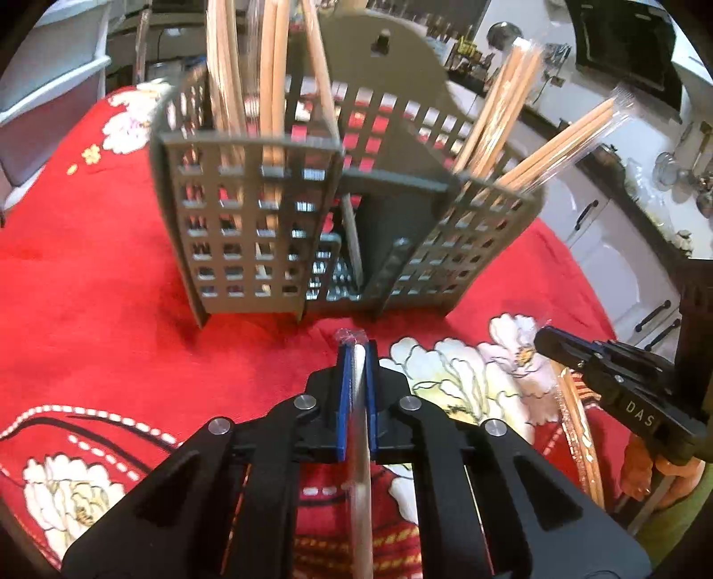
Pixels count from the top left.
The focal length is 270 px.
### distance from camera to the surface at (x=480, y=356)? Measure in centimetres. Roughly is fine. Say it as you would aloud.
eighteen centimetres

### what depth is the surface at (x=208, y=140) at
Measure in centimetres. Roughly is fine. Say it as you would aloud.
seven centimetres

### How far does the camera sit from the surface at (x=327, y=413)? Measure in centimetres. Roughly is fine. Say it as you would aloud.
eight centimetres

### How far is the grey grid-walled plastic utensil basket near (x=249, y=232) from where the picture was taken? Measure in centimetres. Roughly is fine. Say it as you would aloud.
ten centimetres

### Out of the surface at (x=154, y=251) and the surface at (x=360, y=462), which one is the farther away?
the surface at (x=154, y=251)

### Measure how far the grey grid-walled plastic utensil basket near (x=249, y=232) and the surface at (x=554, y=171) are from each other. Measure in centimetres. Roughly is fine. Say it as you would aloud.
fifteen centimetres

### Depth to the surface at (x=554, y=171), please. Measure in centimetres. Roughly is fine. Say it as you would aloud.
eleven centimetres

### What's the distance from my viewpoint to the surface at (x=197, y=255)? Measure in centimetres. Roughly is fine. Say it as you would aloud.
eleven centimetres

